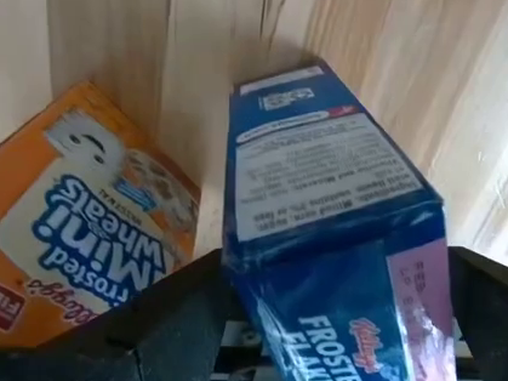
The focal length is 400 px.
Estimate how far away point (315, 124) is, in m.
0.115
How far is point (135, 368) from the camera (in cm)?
5.8
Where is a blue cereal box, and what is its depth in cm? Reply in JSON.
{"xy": [335, 236], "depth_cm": 7.3}
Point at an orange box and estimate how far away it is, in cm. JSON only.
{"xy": [57, 229], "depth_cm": 10.6}
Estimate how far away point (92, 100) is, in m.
0.159
